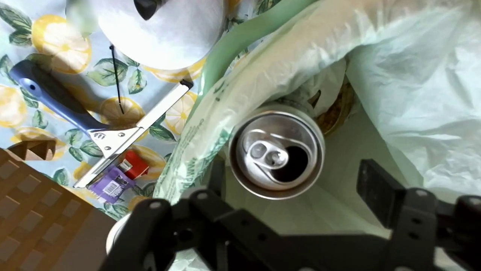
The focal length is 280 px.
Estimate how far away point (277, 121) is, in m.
0.15
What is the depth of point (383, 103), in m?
0.19
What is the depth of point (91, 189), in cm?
46.2
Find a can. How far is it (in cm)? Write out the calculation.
Position in the image: (276, 143)
Edge pixels: (269, 199), (283, 104)
Size in pixels = √((283 - 269)² + (199 - 104)²) = 96 px
Actual size ≈ 5.6 cm
Depth = focal length × actual size / size in pixels = 280 × 5.6 / 96 = 16.3 cm
